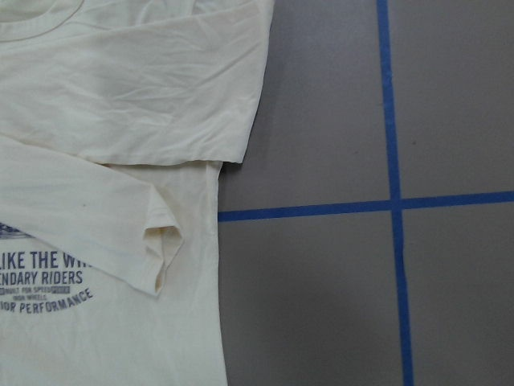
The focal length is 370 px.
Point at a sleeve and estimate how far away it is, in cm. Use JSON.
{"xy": [97, 213], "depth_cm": 37.0}
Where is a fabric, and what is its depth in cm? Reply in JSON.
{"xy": [129, 96], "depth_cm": 36.5}
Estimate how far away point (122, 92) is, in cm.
36.5
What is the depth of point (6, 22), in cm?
37.7
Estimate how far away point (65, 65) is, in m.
0.371
